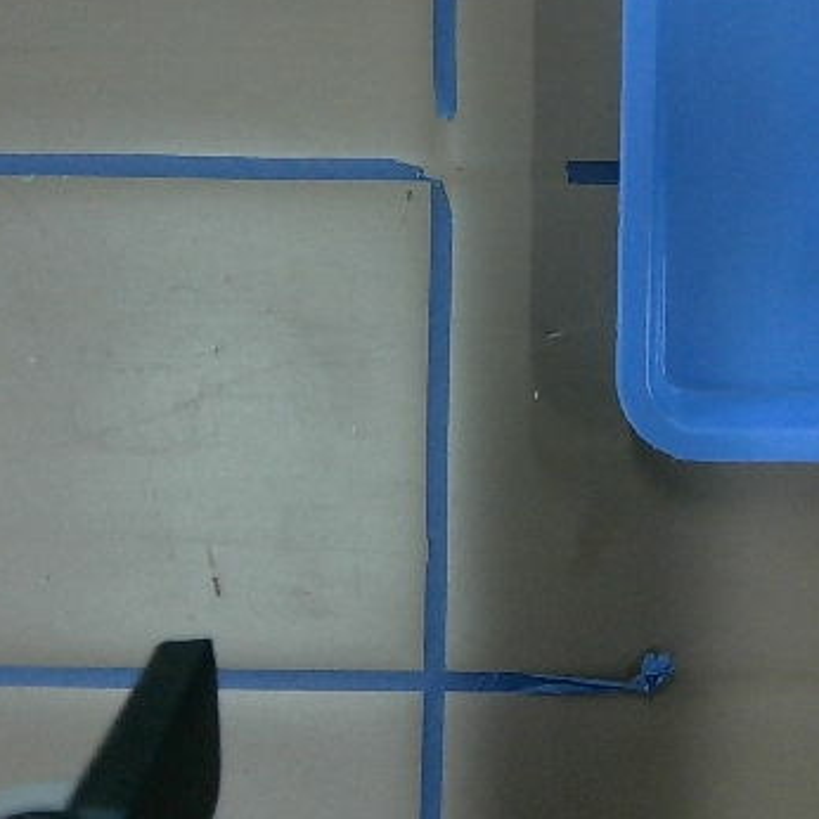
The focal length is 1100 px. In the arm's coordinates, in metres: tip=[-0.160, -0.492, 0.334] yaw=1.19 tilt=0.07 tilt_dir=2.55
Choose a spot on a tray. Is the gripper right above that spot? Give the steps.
Tray: pixel (659, 157)
Spot straight below the gripper: (495, 347)
Error right in the image: about 0.075 m
Error up in the image: about 0.085 m
Image right, in the arm's axes = (cos(yaw), sin(yaw)) = (cos(1.19), sin(1.19)) = (0.372, 0.928)
Image up, in the arm's axes = (-sin(yaw), cos(yaw)) = (-0.928, 0.372)
Move = error right * image right + error up * image up = 0.075 * (0.372, 0.928) + 0.085 * (-0.928, 0.372) = (-0.051, 0.101) m
New position = tip + move = (-0.160, -0.492) + (-0.051, 0.101) = (-0.211, -0.391) m
Distance to move = sqrt((-0.051)^2 + 0.101^2) = 0.113 m
Lined up (within 0.02 m)? 0.113 >= 0.02, so no
